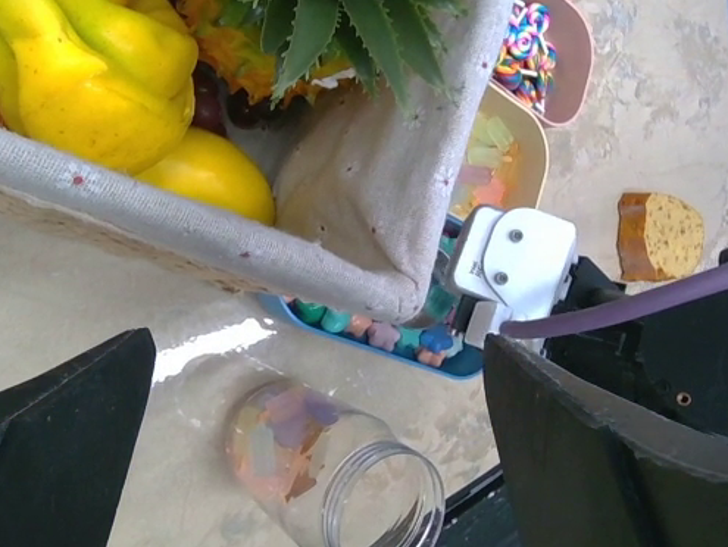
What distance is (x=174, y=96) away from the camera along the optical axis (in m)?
0.21

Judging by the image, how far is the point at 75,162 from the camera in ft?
0.45

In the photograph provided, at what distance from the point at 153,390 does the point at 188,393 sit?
2.1cm

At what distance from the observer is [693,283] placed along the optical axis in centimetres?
20.0

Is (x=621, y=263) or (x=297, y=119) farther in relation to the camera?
(x=621, y=263)

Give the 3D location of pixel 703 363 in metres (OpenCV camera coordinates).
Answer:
(0.114, 0.030, 0.195)

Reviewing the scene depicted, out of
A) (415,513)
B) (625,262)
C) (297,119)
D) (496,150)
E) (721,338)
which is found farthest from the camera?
(625,262)

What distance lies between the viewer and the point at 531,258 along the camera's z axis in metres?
0.24

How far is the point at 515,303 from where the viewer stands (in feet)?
0.79

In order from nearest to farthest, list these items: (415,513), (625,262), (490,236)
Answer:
(490,236) < (415,513) < (625,262)

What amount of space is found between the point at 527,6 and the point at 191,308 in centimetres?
33.9

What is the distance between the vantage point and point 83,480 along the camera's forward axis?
0.11 meters

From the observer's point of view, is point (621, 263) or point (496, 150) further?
point (621, 263)

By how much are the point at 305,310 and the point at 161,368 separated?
0.09m

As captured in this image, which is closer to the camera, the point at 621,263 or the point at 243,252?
the point at 243,252

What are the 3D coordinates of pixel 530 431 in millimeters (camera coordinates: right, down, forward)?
(32, 31, 114)

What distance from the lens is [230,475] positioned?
1.164 ft

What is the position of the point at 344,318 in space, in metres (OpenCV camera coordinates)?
(-0.012, 0.028, 0.366)

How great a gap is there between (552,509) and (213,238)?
0.343 ft

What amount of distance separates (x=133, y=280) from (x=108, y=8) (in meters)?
0.18

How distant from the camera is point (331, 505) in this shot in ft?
0.82

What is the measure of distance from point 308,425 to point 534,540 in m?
0.19

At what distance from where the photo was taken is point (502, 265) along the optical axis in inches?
9.65
